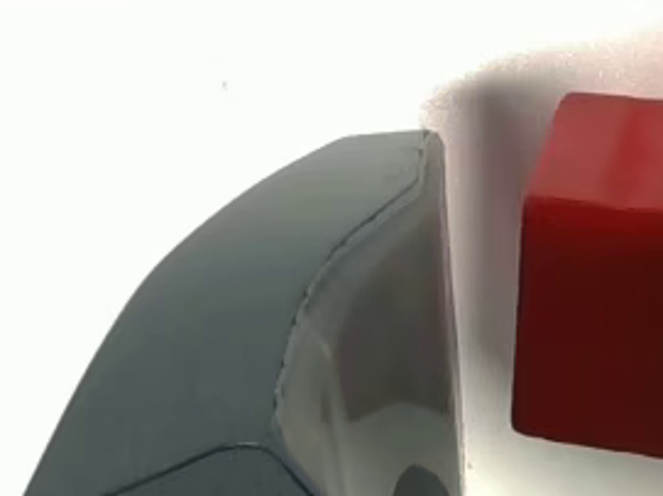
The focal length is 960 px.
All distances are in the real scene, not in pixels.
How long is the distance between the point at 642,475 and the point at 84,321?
0.404 feet

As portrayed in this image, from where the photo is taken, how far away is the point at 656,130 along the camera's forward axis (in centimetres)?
13.2

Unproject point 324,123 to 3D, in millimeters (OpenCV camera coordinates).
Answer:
(-1, -22, 170)

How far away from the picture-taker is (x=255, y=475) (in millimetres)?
76

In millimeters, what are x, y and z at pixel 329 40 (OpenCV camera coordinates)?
(0, -35, 162)

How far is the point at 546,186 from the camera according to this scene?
0.388 feet

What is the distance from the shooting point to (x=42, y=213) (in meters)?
0.205

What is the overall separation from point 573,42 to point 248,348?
87 mm

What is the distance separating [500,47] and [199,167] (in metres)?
0.064

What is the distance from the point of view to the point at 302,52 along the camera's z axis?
0.543 ft

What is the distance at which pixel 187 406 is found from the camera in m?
0.083

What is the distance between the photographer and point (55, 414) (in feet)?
0.771

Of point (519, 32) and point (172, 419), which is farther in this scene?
point (519, 32)

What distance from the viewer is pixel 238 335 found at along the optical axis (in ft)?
0.293

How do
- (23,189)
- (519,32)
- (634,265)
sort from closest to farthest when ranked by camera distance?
(634,265) < (519,32) < (23,189)

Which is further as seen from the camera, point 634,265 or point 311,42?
point 311,42

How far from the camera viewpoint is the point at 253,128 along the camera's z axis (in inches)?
6.94

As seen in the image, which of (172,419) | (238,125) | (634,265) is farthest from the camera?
(238,125)

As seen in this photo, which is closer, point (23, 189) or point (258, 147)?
point (258, 147)

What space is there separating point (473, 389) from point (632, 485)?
0.038m

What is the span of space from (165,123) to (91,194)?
1.01 inches

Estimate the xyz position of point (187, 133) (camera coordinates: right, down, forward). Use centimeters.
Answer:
(-2.7, -2.2, 18.2)

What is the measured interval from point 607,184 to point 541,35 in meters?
0.041
